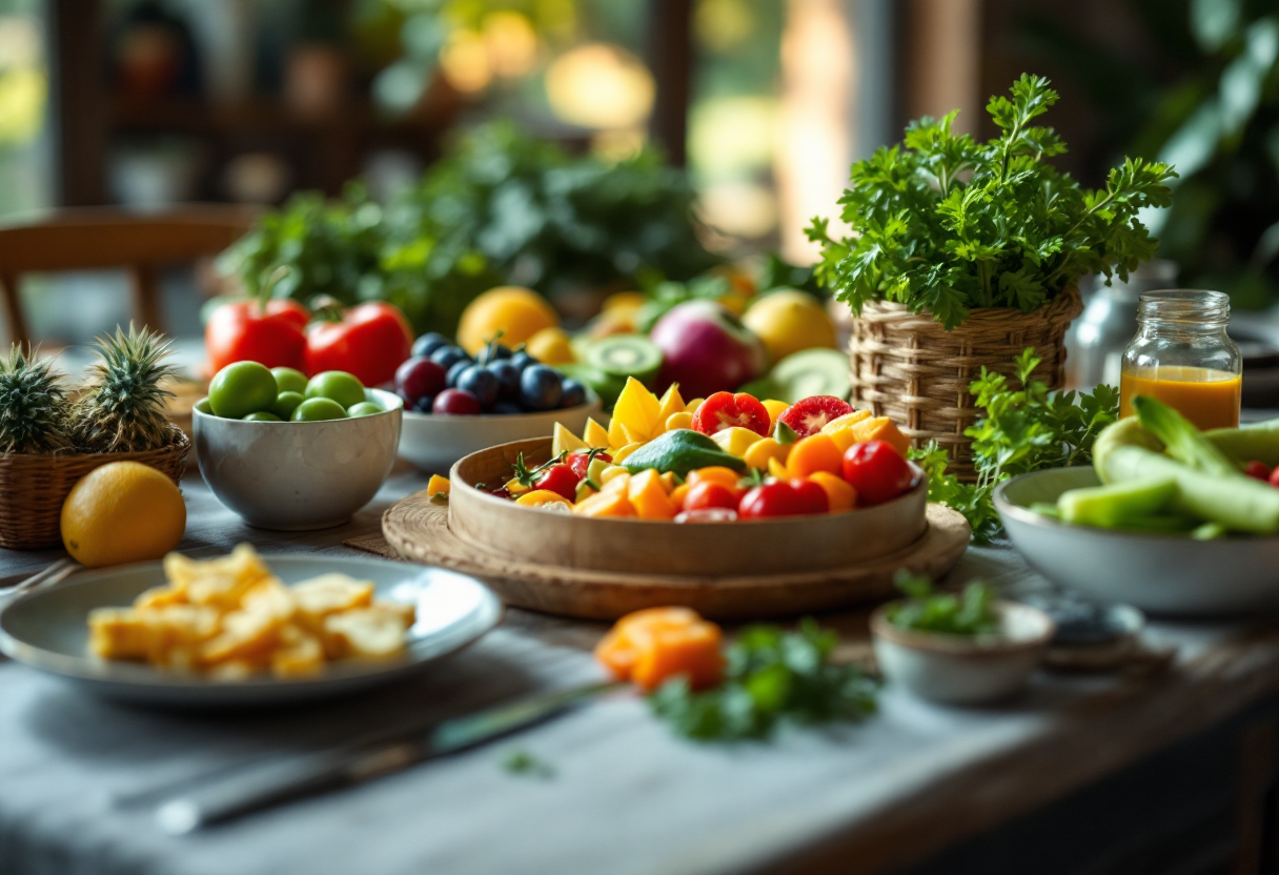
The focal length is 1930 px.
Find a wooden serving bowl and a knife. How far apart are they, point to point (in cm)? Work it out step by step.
Wooden serving bowl: pixel (668, 537), depth ~ 104.9 cm
Knife: pixel (359, 762), depth ~ 90.8 cm
Gap in the image plane ~ 17.7 cm
Depth gap = 104.9 - 90.8 = 14.1 cm
Total distance = sqrt(gap in the image plane**2 + depth gap**2) = sqrt(17.7**2 + 14.1**2) = 22.6 cm
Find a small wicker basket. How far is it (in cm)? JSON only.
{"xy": [948, 365], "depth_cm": 124.4}
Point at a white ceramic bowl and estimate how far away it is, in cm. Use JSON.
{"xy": [297, 463], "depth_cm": 120.3}
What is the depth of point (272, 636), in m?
0.950
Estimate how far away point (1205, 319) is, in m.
1.203
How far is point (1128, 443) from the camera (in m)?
1.106
